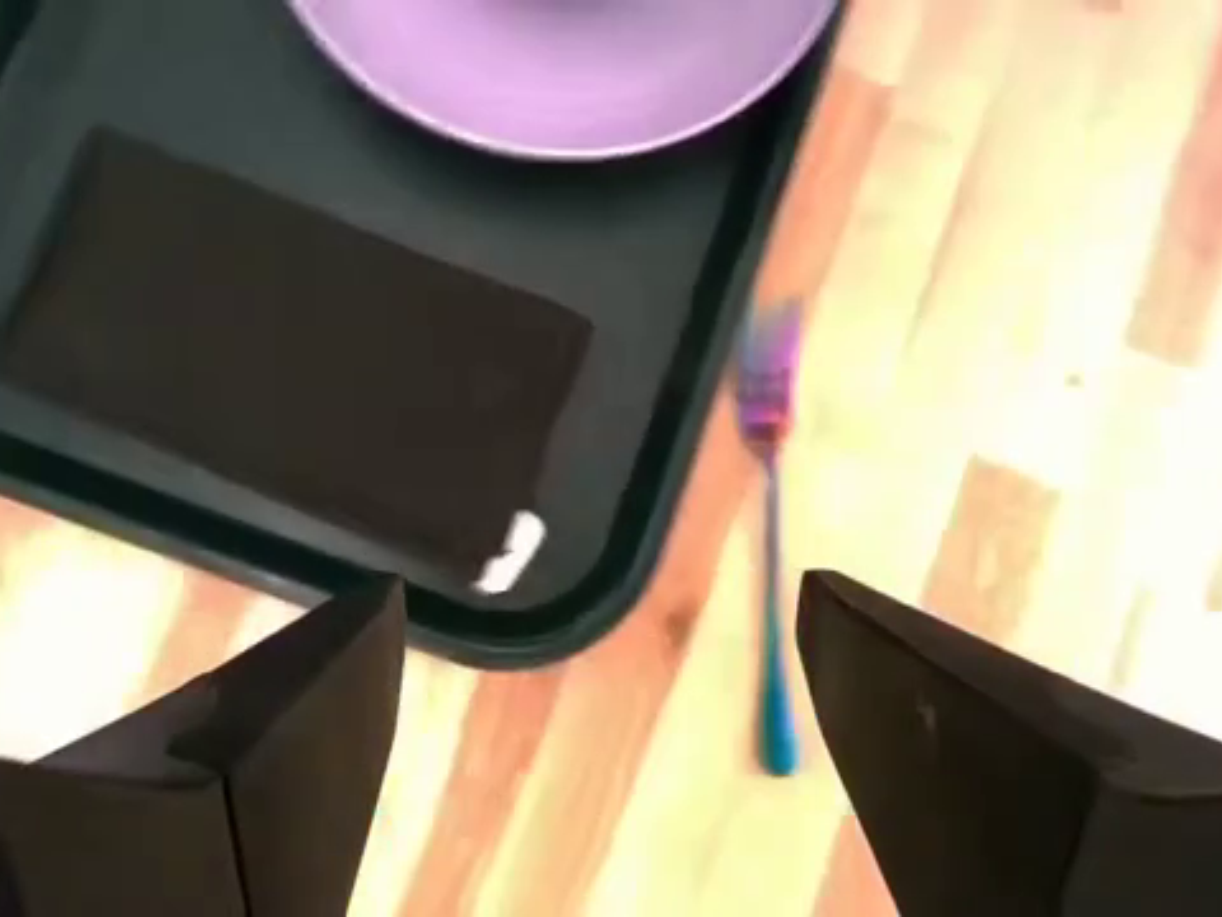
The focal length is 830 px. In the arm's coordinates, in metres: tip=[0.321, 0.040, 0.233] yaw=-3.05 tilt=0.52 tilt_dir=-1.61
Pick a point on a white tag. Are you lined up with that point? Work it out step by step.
White tag: pixel (510, 554)
Going straight down, the gripper lands at: (519, 608)
Offset right in the picture ≈ -0.004 m
Offset up in the picture ≈ 0.021 m
Picture right, in the arm's axes = (cos(yaw), sin(yaw)) = (cos(-3.05), sin(-3.05)) = (-0.996, -0.091)
Picture up, in the arm's axes = (-sin(yaw), cos(yaw)) = (0.091, -0.996)
Move = offset right * picture right + offset up * picture up = -0.004 * (-0.996, -0.091) + 0.021 * (0.091, -0.996) = (0.006, -0.021) m
Target = tip + move = (0.321, 0.040) + (0.006, -0.021) = (0.327, 0.019) m
Distance to move = sqrt(0.006^2 + (-0.021)^2) = 0.022 m
Lined up (within 0.02 m)? 0.022 >= 0.02, so no
